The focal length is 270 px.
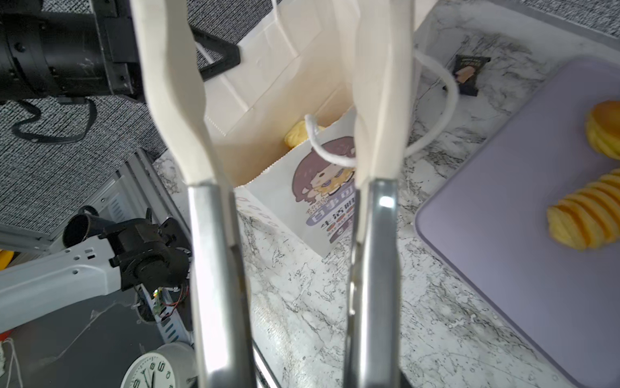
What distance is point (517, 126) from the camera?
42.7cm

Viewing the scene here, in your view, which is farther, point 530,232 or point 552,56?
point 552,56

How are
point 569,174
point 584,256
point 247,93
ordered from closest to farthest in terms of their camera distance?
point 247,93, point 584,256, point 569,174

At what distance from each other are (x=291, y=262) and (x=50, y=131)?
52.1cm

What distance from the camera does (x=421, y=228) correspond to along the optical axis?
1.356 feet

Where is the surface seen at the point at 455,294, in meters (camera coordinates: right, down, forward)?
(0.197, 0.128, 0.378)

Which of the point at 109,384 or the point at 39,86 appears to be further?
the point at 109,384

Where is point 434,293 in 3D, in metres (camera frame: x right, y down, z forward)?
(0.172, 0.129, 0.385)

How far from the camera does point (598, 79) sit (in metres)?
0.42

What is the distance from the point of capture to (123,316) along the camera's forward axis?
19.41 inches

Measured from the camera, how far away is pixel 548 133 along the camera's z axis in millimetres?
412

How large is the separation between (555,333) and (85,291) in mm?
579

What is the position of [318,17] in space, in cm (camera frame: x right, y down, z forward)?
(0.8, -16.7, 26.7)

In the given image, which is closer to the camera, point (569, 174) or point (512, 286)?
point (512, 286)

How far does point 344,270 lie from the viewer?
1.401 ft

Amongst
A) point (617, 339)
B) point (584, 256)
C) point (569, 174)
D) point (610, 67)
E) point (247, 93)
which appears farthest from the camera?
point (610, 67)

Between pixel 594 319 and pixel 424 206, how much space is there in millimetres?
219

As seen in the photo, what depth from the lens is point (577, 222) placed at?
1.105ft

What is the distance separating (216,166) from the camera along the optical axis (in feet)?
0.20

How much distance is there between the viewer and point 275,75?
274mm

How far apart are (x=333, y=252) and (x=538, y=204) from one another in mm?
296

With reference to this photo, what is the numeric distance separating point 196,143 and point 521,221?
455 mm

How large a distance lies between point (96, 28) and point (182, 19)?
0.620 feet
